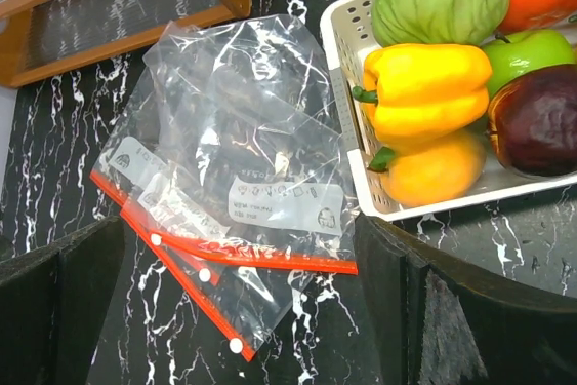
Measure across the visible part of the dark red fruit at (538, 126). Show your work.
Physical size ≈ 6.7 cm
Edge pixels: (538, 70), (538, 175)
Size in pixels = 175 − 70 = 105 px
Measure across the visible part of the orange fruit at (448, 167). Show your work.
Physical size ≈ 8.2 cm
Edge pixels: (386, 191), (484, 154)
Size in pixels = √((484 − 386)² + (191 − 154)²) = 105 px
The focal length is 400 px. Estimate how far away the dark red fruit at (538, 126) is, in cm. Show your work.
Distance from the camera = focal length × physical size / size in pixels = 400 × 6.7 / 105 = 25.5 cm
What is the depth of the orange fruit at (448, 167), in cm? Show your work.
Distance from the camera = focal length × physical size / size in pixels = 400 × 8.2 / 105 = 31.2 cm
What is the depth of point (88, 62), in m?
0.63
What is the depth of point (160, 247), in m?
0.52
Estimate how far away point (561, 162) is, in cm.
24.5
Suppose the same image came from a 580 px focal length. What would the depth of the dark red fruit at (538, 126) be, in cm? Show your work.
Distance from the camera = focal length × physical size / size in pixels = 580 × 6.7 / 105 = 37.0 cm
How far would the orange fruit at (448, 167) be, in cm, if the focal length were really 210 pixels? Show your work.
Distance from the camera = focal length × physical size / size in pixels = 210 × 8.2 / 105 = 16.4 cm
